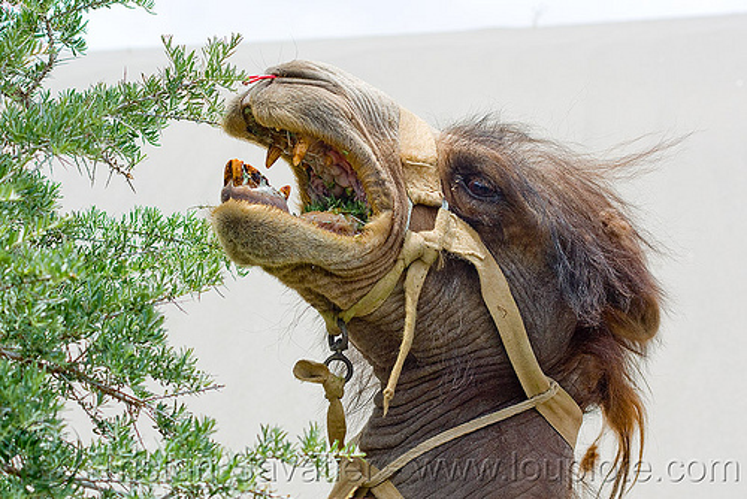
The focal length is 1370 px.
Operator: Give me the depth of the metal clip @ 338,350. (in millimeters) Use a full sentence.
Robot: The z-distance from the camera to the metal clip @ 338,350 is 1504 mm.
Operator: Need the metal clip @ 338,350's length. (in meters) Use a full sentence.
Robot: Measured end to end, the metal clip @ 338,350 is approximately 0.070 m.
